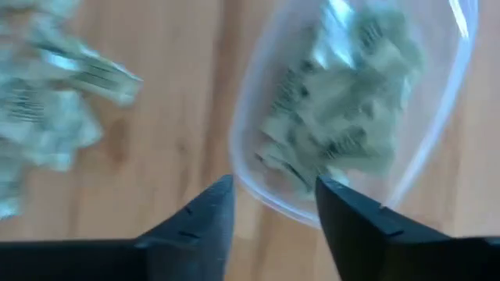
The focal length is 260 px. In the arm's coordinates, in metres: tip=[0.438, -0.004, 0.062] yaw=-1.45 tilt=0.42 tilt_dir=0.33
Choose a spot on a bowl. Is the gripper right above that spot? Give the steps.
Bowl: at (258, 187)
Spot straight below the gripper: (277, 173)
Offset right in the picture ≈ -0.013 m
Offset up in the picture ≈ -0.009 m
Picture right, in the arm's axes = (cos(yaw), sin(yaw)) = (cos(-1.45), sin(-1.45)) = (0.121, -0.993)
Picture up, in the arm's axes = (-sin(yaw), cos(yaw)) = (0.993, 0.121)
Move = offset right · picture right + offset up · picture up = -0.013 · (0.121, -0.993) + (-0.009) · (0.993, 0.121) = (-0.011, 0.012) m
Target = tip + move = (0.438, -0.004) + (-0.011, 0.012) = (0.427, 0.008) m
Length of the move = √((-0.011)² + 0.012²) = 0.016 m
Lined up (within 0.02 m)? 0.016 < 0.02, so yes
